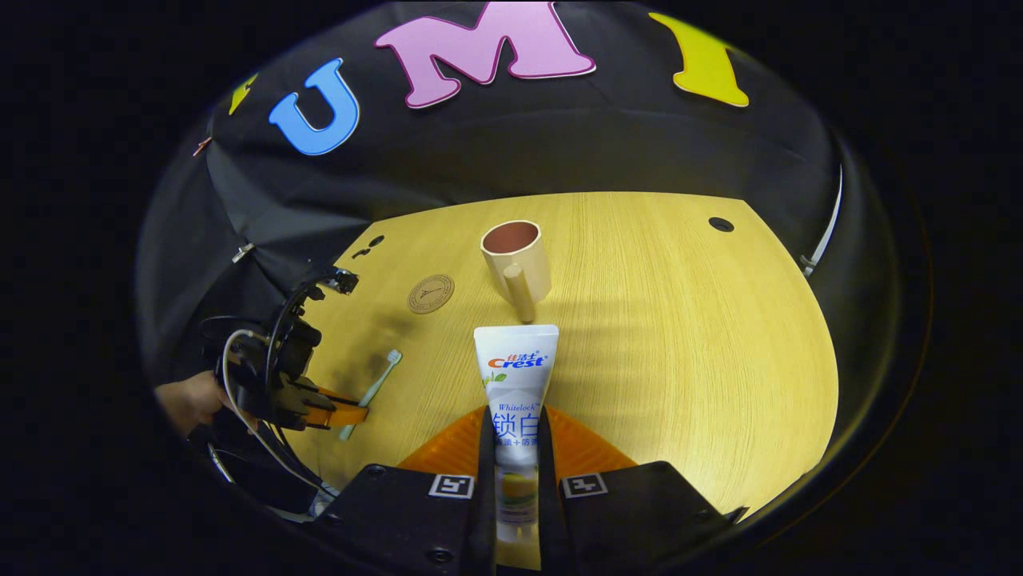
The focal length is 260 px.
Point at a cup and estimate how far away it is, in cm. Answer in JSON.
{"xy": [513, 241], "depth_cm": 33.9}
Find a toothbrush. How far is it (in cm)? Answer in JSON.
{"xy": [396, 354], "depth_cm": 32.6}
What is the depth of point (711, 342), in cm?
22.4
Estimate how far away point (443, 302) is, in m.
0.387
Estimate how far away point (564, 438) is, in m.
0.098
